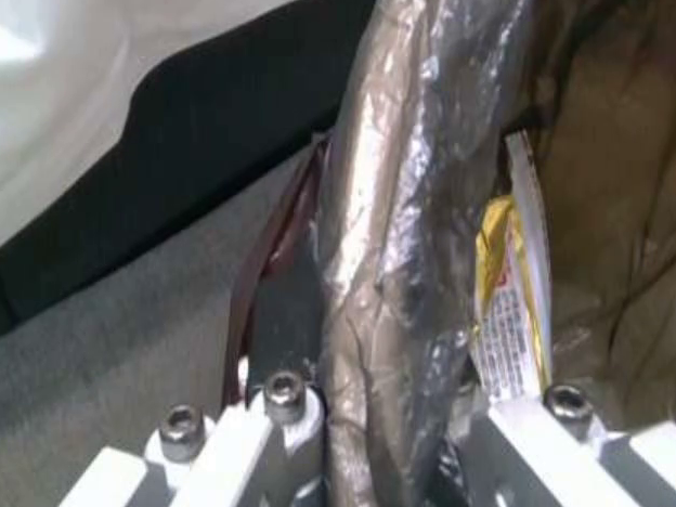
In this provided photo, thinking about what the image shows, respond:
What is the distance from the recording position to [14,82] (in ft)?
0.42

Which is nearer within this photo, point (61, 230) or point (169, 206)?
point (61, 230)

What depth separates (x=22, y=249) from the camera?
236 mm

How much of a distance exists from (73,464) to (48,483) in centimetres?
1.4

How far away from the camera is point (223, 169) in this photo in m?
0.32

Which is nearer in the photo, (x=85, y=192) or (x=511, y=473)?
(x=511, y=473)

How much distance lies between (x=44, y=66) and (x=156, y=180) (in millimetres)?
145

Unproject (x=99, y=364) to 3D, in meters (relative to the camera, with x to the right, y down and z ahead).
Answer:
(-0.130, 0.045, 0.274)

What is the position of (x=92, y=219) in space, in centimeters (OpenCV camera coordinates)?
(-12.6, -1.3, 25.8)

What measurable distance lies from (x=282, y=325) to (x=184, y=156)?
18.9 cm

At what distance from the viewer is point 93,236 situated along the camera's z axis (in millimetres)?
266

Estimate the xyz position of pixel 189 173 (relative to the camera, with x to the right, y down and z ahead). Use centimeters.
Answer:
(-8.6, -3.4, 29.5)

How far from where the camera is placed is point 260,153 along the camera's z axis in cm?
33.5

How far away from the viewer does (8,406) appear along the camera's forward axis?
0.25 m

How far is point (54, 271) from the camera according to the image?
260 millimetres

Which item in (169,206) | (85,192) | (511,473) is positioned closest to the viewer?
(511,473)

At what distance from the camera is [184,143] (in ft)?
0.91

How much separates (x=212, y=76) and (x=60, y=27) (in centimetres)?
13.3

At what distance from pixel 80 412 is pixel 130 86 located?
0.468ft

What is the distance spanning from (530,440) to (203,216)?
0.27 m

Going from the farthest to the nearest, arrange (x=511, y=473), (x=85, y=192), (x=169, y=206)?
(x=169, y=206), (x=85, y=192), (x=511, y=473)

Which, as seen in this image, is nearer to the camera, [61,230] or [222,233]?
[61,230]

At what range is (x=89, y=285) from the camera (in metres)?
0.28
